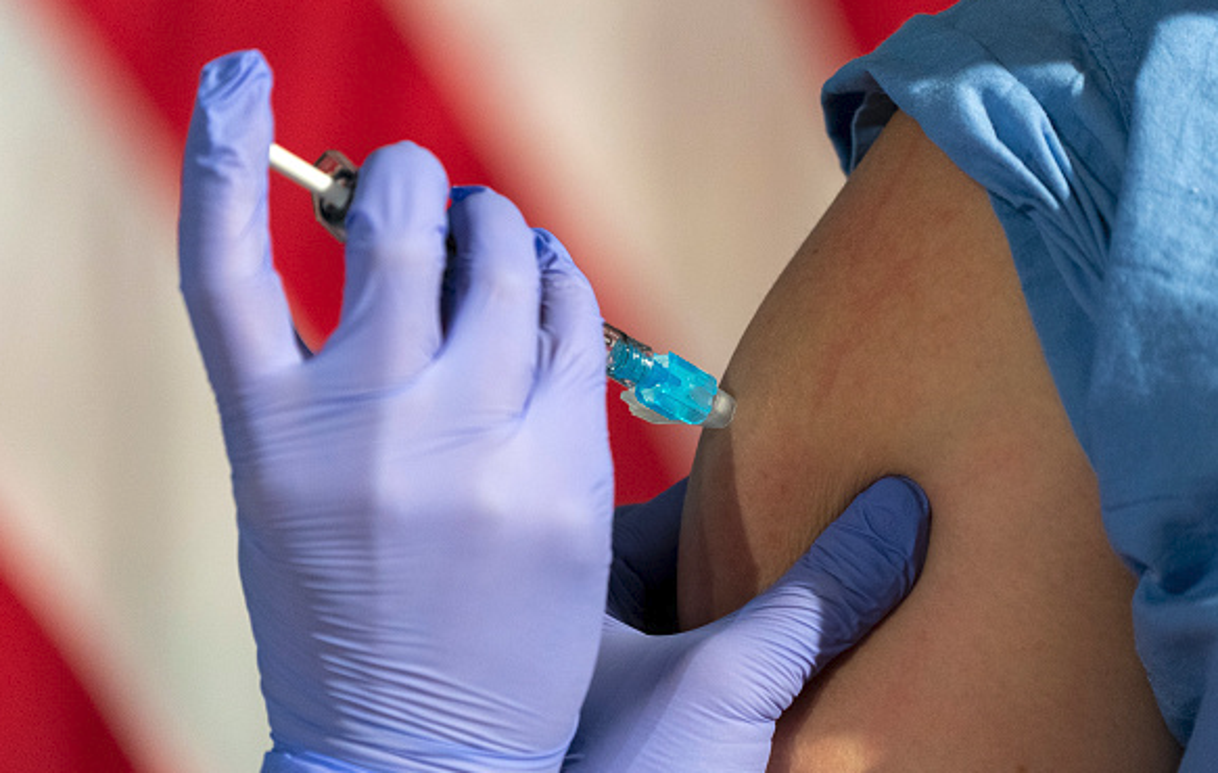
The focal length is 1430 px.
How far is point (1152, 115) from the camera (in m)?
0.273
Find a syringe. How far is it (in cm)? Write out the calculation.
Position in the image: (625, 354)
Edge pixels: (270, 153), (730, 420)
Span in the image = sqrt((730 - 270)**2 + (420 - 153)**2) = 532 px
Real span ~ 11.8 cm
Distance from the camera = focal length * real span / span in the image = 1430 * 11.8 / 532 = 31.7 cm
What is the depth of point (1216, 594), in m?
0.250
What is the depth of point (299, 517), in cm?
27.1
